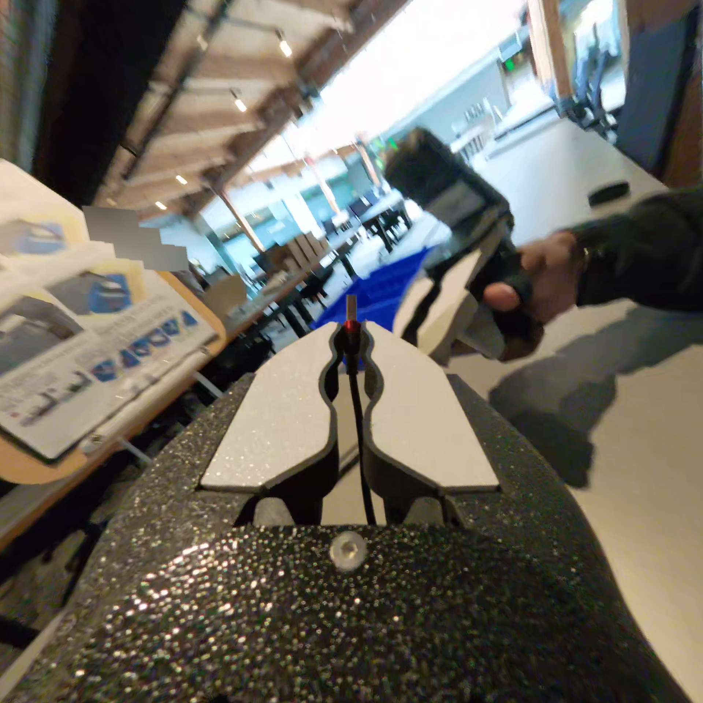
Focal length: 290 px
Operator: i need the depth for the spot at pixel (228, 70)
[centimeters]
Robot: About 421.8 centimeters
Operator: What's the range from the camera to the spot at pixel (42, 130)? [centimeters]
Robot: About 278.9 centimeters
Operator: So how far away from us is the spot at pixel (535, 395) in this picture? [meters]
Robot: About 0.294 meters
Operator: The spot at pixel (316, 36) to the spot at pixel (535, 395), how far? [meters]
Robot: About 6.903 meters
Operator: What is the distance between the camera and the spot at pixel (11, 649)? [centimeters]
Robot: About 164.8 centimeters
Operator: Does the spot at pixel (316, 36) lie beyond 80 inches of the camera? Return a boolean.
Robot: True
